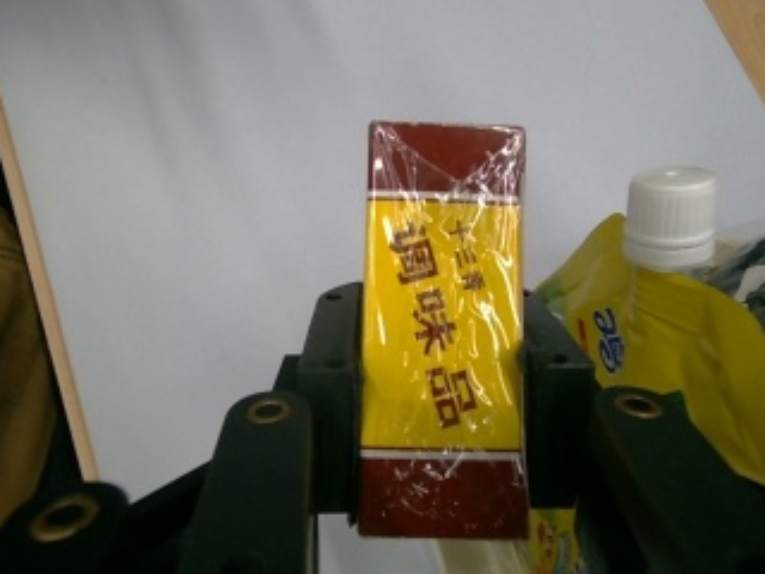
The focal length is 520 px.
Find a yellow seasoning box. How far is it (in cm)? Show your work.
Location: (441, 486)
Endpoints: (443, 125), (443, 536)
Apparent size = 536 - 125 = 411 px
Physical size ≈ 6.4 cm
Depth = focal length · physical size / apparent size = 520 · 6.4 / 411 = 8.1 cm
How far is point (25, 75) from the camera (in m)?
0.334
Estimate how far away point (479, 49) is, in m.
0.372
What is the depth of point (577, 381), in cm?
7.5
